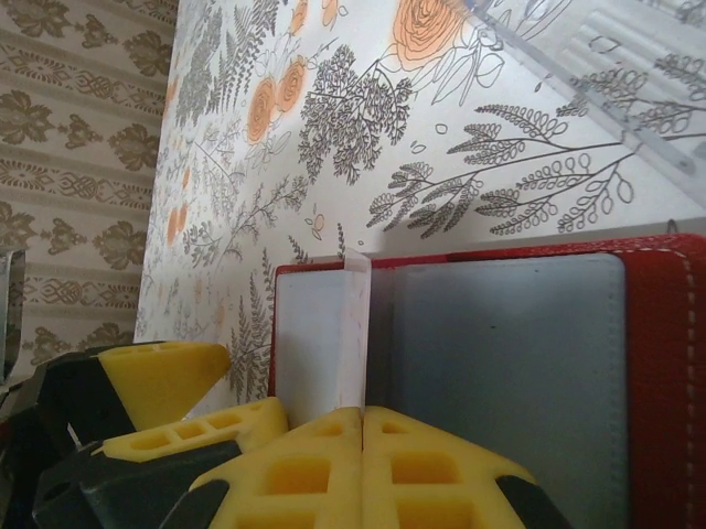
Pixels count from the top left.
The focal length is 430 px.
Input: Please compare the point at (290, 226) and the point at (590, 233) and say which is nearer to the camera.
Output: The point at (590, 233).
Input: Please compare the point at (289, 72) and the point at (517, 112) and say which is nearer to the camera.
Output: The point at (517, 112).
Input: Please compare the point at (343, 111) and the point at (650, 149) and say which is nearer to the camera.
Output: The point at (650, 149).
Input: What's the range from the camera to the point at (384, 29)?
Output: About 161 mm from the camera.
